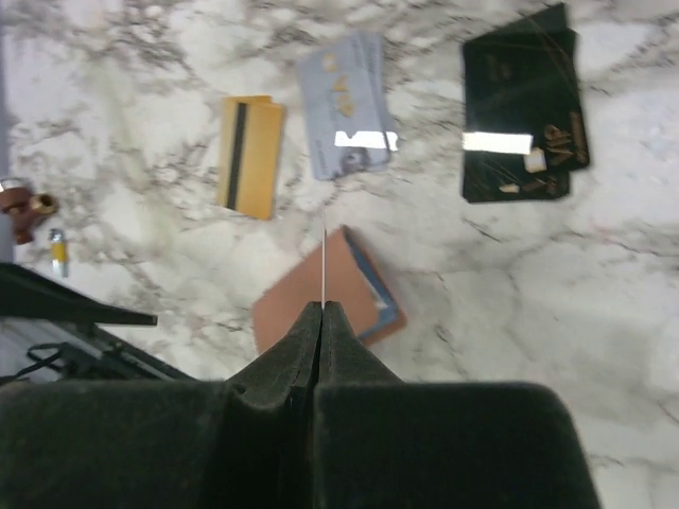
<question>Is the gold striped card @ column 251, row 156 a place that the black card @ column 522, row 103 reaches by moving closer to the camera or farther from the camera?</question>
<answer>Farther.</answer>
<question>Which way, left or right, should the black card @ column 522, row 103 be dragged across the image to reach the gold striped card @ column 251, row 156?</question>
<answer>Left.</answer>
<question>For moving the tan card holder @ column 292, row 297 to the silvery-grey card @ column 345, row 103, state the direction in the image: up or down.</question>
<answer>Up.</answer>
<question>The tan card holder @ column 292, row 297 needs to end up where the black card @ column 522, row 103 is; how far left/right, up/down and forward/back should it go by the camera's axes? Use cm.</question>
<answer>Right by 13.2 centimetres; up by 11.1 centimetres; back by 7.0 centimetres.</answer>
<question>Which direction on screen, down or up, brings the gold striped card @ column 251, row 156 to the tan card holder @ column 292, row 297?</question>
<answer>Down.</answer>
